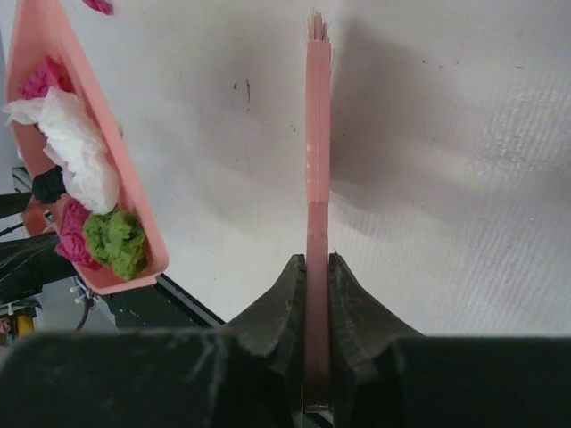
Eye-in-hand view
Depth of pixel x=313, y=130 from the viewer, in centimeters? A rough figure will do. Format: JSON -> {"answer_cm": 13}
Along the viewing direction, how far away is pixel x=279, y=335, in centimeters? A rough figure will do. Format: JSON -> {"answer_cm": 7}
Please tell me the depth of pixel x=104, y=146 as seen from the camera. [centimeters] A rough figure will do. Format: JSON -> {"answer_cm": 20}
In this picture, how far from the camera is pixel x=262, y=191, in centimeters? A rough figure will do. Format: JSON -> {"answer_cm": 32}
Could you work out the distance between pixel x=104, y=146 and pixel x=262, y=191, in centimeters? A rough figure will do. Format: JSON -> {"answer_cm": 14}
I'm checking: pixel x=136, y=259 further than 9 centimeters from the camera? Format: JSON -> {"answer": true}
